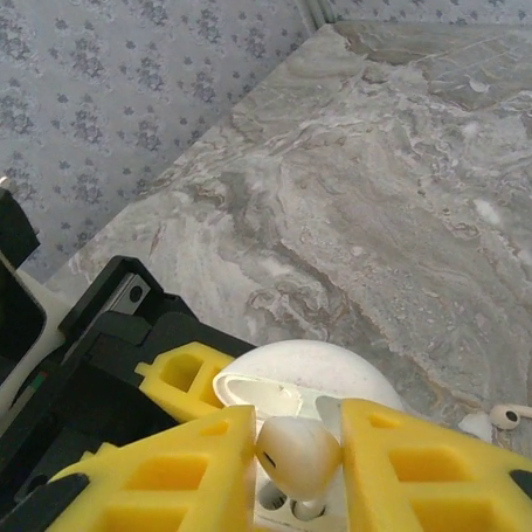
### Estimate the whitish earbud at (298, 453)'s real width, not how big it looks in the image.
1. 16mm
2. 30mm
1

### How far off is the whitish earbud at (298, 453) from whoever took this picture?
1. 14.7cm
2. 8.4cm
2

